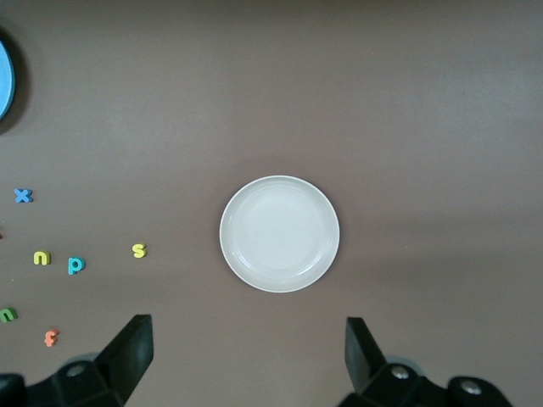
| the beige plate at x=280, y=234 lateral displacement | right by 1.0 in |
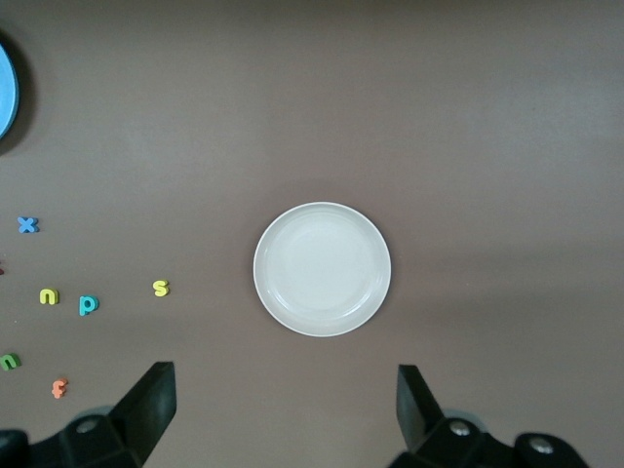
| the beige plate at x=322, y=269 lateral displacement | right by 1.0 in |
